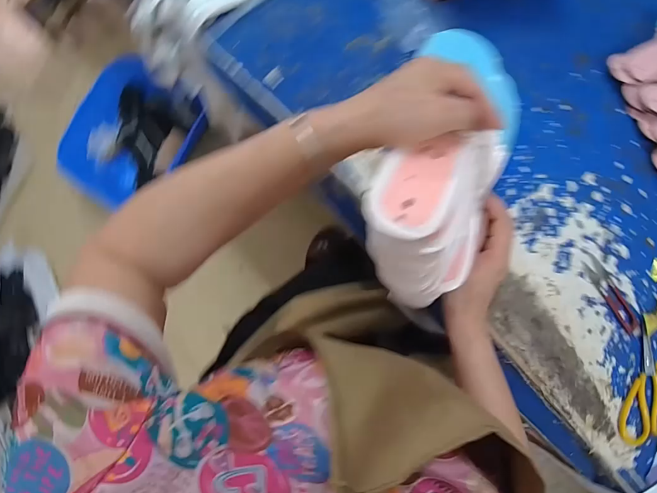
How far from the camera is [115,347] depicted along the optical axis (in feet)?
0.621

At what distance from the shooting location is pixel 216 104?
30.28 inches

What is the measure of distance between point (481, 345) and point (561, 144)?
0.930 feet

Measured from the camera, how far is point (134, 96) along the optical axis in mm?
1256

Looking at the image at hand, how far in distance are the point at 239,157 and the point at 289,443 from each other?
0.603 ft

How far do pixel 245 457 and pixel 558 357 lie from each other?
374 millimetres

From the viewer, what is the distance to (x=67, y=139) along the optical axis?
3.825ft

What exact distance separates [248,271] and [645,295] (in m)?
1.023

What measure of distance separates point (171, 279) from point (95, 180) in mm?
1207

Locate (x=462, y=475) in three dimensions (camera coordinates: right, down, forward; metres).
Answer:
(0.093, 0.163, 0.227)

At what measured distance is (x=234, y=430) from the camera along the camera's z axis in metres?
0.182

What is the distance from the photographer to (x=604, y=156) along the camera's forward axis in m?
0.415

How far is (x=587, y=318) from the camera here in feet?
1.259

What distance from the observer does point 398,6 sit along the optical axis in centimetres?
49.0

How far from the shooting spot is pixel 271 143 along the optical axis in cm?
25.6

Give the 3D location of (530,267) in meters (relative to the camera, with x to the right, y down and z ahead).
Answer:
(0.235, 0.025, 0.407)

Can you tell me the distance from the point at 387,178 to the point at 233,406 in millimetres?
167

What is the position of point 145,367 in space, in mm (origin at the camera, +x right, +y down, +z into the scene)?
(-105, 69, 196)
